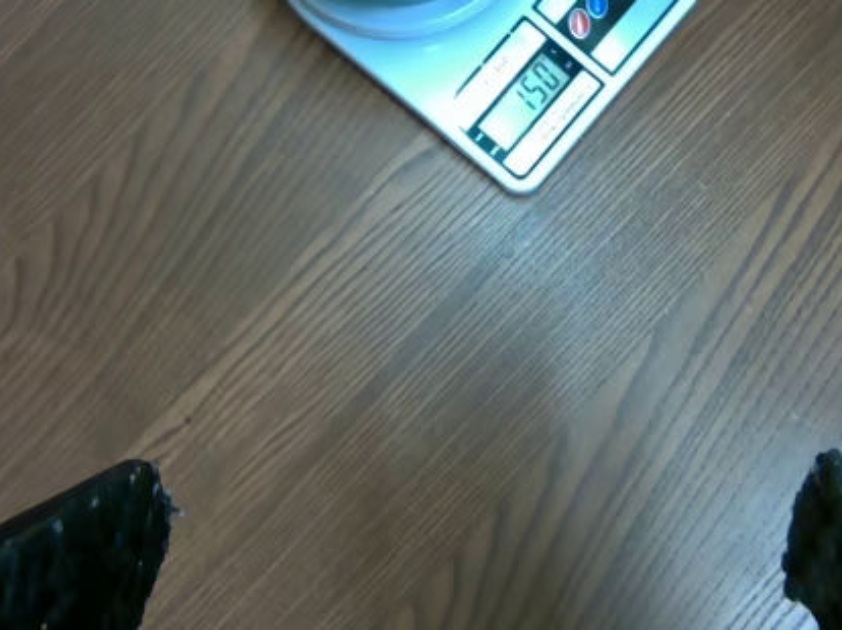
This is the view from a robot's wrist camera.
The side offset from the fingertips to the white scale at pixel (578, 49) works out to two inches to the right.
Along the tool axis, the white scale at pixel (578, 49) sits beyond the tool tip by eleven inches.
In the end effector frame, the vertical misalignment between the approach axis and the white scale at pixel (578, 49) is one inch up.
